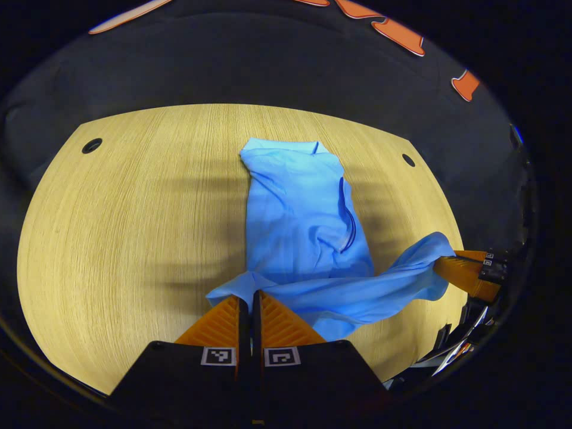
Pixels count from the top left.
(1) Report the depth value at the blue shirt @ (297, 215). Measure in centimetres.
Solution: 26.5 cm
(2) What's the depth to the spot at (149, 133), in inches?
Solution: 11.4 in
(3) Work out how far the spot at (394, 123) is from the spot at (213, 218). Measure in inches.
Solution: 23.9 in
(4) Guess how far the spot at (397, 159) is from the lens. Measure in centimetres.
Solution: 46.4 cm
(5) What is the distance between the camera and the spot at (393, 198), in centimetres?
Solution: 37.3 cm
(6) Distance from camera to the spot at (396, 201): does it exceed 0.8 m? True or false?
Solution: false
